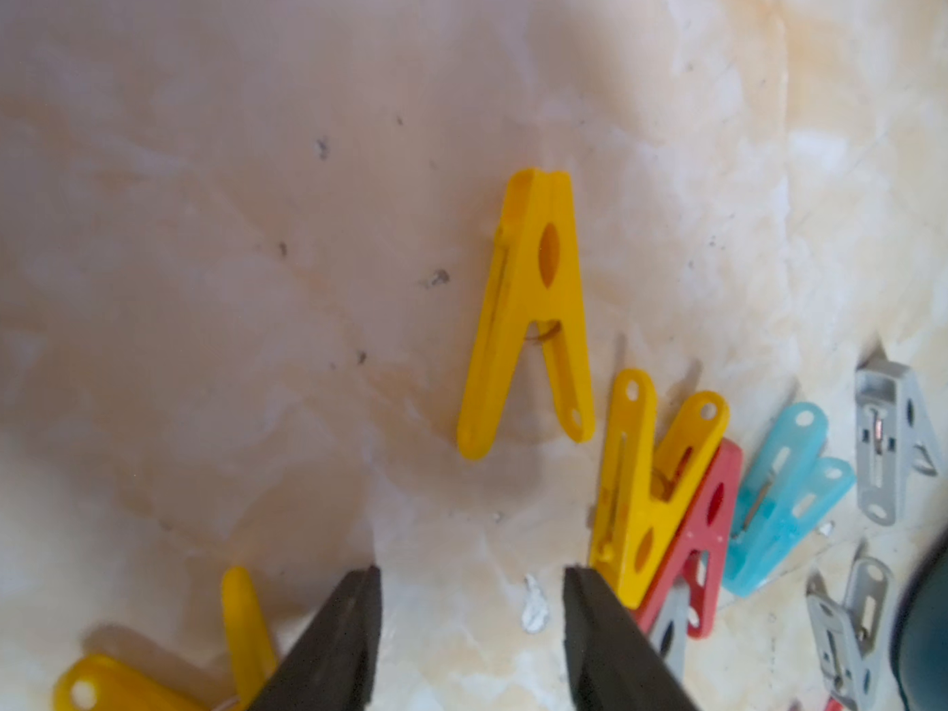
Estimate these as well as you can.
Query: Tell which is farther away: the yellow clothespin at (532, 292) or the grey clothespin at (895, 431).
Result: The grey clothespin
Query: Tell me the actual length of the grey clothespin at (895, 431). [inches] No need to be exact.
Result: 2 inches
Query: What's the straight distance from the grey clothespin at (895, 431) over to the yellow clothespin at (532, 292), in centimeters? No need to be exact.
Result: 14 centimeters
